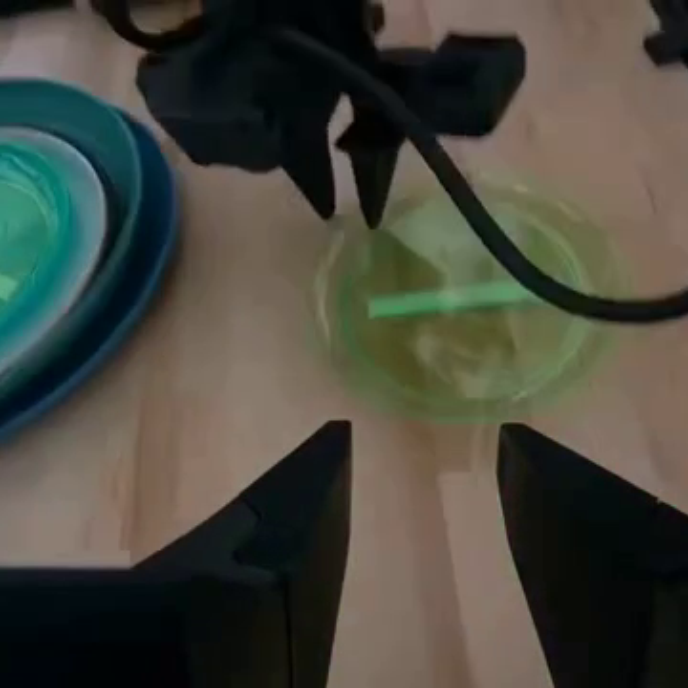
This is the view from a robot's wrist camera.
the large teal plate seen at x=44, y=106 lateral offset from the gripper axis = left by 22 centimetres
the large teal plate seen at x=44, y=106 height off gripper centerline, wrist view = up by 7 centimetres
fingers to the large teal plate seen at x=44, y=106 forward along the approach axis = 31 centimetres
